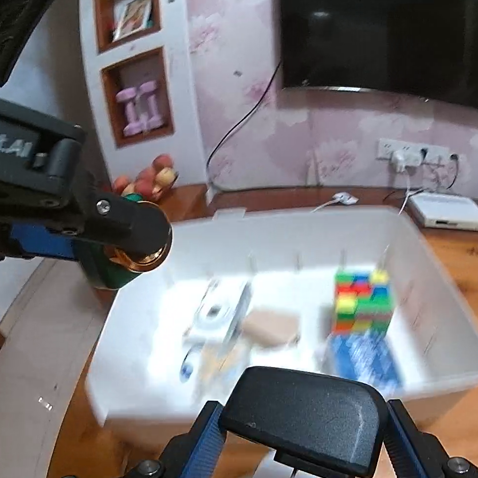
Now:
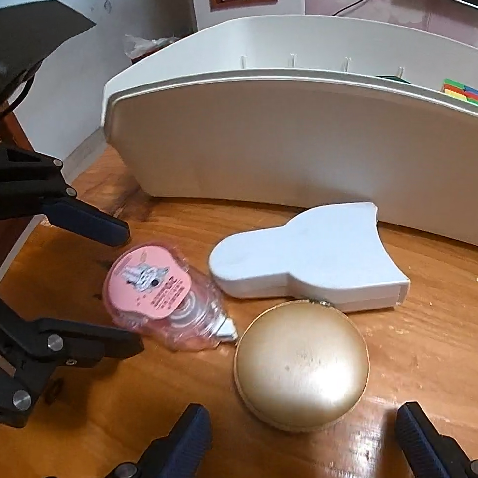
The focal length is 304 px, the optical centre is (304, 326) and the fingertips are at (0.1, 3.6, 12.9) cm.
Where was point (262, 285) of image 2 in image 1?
out of view
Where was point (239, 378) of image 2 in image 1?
out of view
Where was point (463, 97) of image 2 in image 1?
[354, 304]
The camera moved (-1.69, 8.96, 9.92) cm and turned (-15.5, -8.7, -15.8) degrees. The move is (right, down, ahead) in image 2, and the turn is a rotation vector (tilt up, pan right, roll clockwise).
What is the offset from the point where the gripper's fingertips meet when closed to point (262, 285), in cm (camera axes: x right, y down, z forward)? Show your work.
Match in image 1: out of view, so can't triangulate
Depth ≈ 13.0 cm
Right of the camera = (x − centre x) × depth ÷ focal length = (262 − 304) × 13.0 ÷ 304 = -1.8 cm
Down from the camera = (y − centre y) × depth ÷ focal length = (285 − 326) × 13.0 ÷ 304 = -1.8 cm
Offset = (right, down, depth) − fingertips = (-1.8, -1.8, 13.0) − (0.1, 3.6, 12.9) = (-1.9, -5.4, 0.1) cm
Between the fingers? no
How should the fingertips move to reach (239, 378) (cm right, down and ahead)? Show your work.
Match in image 1: out of view, so can't triangulate
Depth ≈ 11.3 cm
Right of the camera = (x − centre x) × depth ÷ focal length = (239 − 304) × 11.3 ÷ 304 = -2.4 cm
Down from the camera = (y − centre y) × depth ÷ focal length = (378 − 326) × 11.3 ÷ 304 = 1.9 cm
Offset = (right, down, depth) − fingertips = (-2.4, 1.9, 11.3) − (0.1, 3.6, 12.9) = (-2.5, -1.7, -1.6) cm
Between the fingers? no
